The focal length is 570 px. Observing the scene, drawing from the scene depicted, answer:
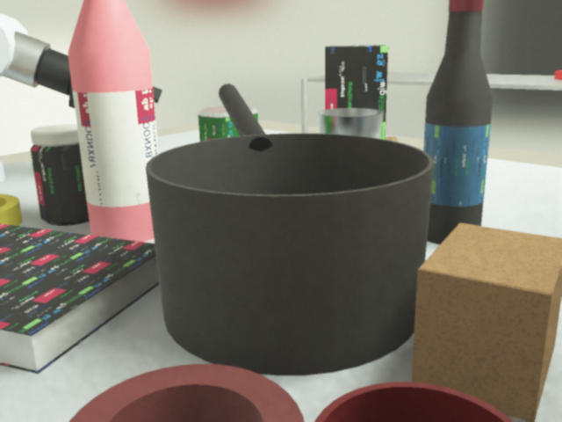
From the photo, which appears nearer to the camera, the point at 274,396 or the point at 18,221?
the point at 274,396

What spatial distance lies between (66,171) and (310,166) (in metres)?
0.276

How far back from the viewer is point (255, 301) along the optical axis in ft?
1.091

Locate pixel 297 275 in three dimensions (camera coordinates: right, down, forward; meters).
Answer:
(0.009, 0.037, 0.324)

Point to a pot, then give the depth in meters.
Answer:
(289, 249), 0.319 meters

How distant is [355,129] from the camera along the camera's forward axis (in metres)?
0.673

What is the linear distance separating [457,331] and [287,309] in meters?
0.096

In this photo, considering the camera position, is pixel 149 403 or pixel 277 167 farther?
pixel 277 167

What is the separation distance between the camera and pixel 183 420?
305mm

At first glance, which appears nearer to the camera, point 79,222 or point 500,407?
point 500,407

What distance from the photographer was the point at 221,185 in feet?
1.604

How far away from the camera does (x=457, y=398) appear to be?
201 millimetres

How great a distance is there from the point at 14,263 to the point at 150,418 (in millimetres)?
225

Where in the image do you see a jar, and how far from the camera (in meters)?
(59, 174), 0.605 meters

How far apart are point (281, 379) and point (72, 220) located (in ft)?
1.224

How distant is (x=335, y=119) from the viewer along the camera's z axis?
67.3 centimetres

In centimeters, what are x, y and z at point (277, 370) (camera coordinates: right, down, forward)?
(-0.2, 9.7, 34.5)

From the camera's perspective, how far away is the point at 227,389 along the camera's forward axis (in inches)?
11.62

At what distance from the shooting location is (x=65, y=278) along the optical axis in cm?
42.5
